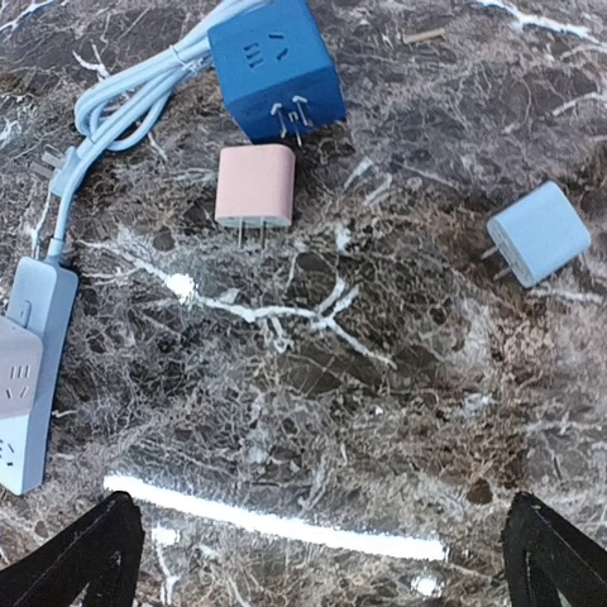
Input: gripper pushed 6.6 cm where it points... still short of the adapter at column 280, row 85?
1. No
2. Yes
Output: 2.
Input: Distance of the pink plug at column 254, row 180 from the gripper fingertips?
1. 18.5 cm
2. 33.7 cm
Output: 1.
Input: What lateral offset do the fingertips have to make up to be aligned with the adapter at column 280, row 85?
1. left: 2.3 cm
2. right: 2.3 cm
Output: 1.
Input: you need to point at the adapter at column 280, row 85 - up or down in your camera picture?
1. up
2. down
Output: 1.
